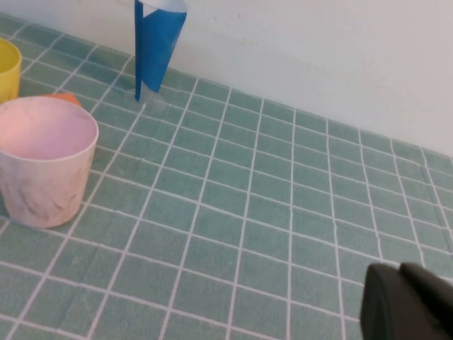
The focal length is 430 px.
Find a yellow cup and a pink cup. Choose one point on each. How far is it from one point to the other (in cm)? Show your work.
Yellow cup: pixel (13, 71), depth: about 37.2 cm
Pink cup: pixel (49, 134), depth: about 36.9 cm
Difference across the image: about 6.4 cm
Depth difference = 37.2 - 36.9 = 0.3 cm
Total distance = sqrt(difference across the image^2 + depth difference^2) = sqrt(6.4^2 + 0.3^2) = 6.4 cm
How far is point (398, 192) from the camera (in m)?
0.554
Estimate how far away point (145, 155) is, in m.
0.469
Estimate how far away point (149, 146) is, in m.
0.482
